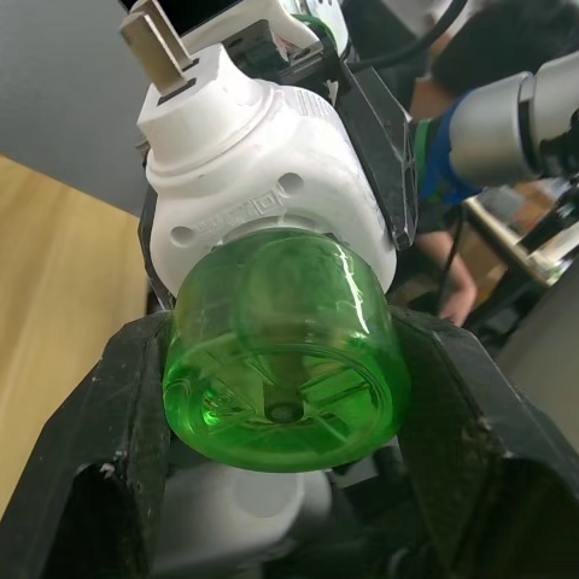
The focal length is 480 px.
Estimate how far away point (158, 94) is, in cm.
9.8
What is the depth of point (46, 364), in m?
0.369
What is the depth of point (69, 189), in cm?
56.3
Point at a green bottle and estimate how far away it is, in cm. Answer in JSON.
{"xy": [287, 379], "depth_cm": 7.8}
